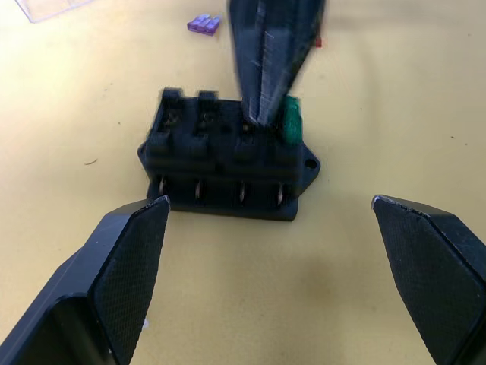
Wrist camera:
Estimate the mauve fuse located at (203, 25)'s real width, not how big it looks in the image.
Roughly 0.019 m
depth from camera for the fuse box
Roughly 0.114 m
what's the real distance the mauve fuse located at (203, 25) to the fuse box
Roughly 0.126 m
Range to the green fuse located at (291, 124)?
Roughly 0.112 m
